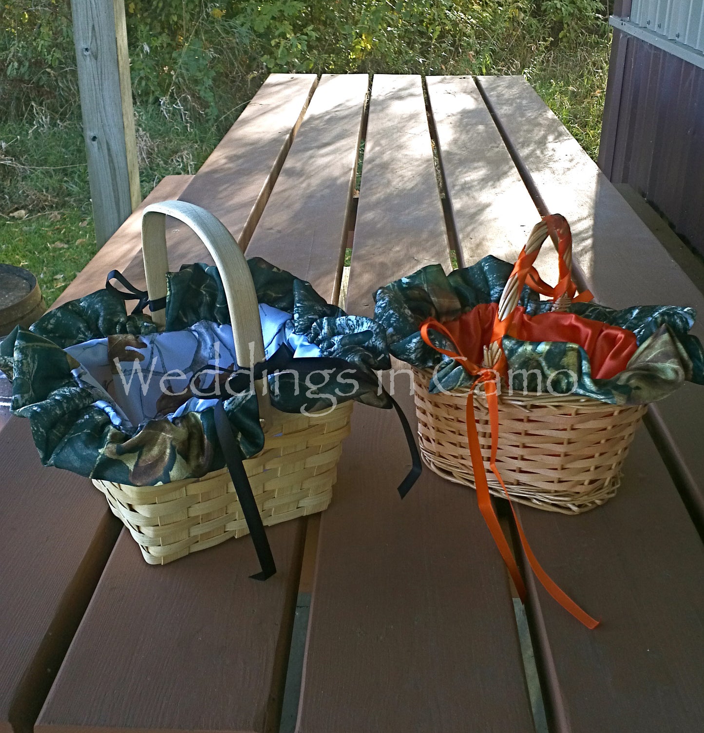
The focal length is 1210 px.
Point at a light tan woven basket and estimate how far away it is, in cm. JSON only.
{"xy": [287, 435], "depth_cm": 111.4}
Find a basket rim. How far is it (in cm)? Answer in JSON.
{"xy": [521, 395], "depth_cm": 109.6}
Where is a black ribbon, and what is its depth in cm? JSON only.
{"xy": [241, 386], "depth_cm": 114.4}
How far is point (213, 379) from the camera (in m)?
1.328
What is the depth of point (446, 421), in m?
1.178
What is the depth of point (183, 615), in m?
1.080
